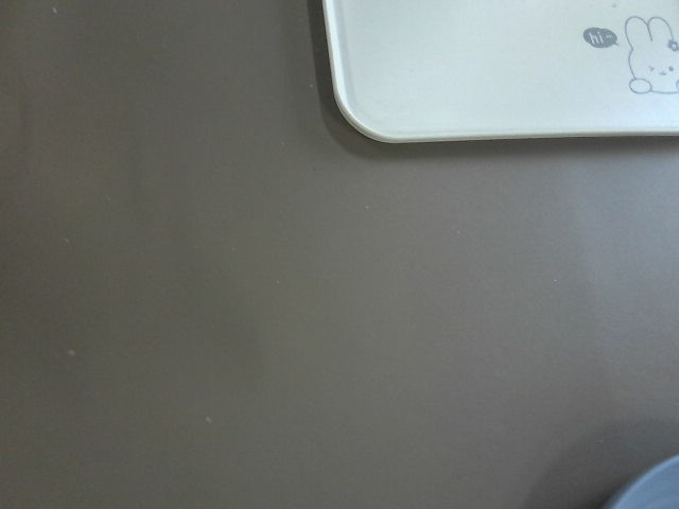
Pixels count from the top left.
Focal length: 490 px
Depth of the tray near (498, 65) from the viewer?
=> It's 0.327 m away.
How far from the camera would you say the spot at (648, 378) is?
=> About 0.304 m.
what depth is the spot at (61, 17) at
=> About 0.278 m.
